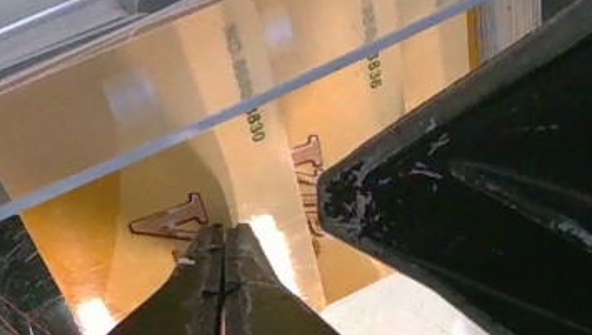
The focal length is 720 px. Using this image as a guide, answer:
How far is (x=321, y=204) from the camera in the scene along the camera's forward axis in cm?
13.6

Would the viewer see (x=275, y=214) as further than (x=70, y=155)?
Yes

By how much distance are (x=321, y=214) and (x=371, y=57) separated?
0.118 feet

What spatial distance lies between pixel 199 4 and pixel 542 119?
0.204 feet

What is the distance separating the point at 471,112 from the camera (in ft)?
0.35

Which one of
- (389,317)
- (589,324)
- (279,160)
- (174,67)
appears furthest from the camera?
(389,317)

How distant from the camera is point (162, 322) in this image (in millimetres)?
92

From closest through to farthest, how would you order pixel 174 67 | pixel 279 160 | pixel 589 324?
pixel 589 324 → pixel 174 67 → pixel 279 160

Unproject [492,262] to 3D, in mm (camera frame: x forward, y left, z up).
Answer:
(115, -30, -15)

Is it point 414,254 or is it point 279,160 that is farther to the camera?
point 279,160

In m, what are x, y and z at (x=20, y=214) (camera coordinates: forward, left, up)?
(0.128, 0.051, -0.009)

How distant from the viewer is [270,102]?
143 millimetres

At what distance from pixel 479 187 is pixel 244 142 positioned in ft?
0.17

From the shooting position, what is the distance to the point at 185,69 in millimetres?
128

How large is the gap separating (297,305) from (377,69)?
69mm

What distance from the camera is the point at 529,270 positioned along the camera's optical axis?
110mm

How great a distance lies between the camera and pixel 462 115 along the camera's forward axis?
0.353ft

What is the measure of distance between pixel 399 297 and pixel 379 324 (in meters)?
0.01

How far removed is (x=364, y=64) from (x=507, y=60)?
0.05 m

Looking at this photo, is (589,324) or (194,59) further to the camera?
(194,59)

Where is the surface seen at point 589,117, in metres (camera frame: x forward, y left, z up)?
(0.095, -0.037, 0.006)

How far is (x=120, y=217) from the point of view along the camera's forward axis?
13.7 centimetres

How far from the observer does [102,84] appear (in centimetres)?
12.2
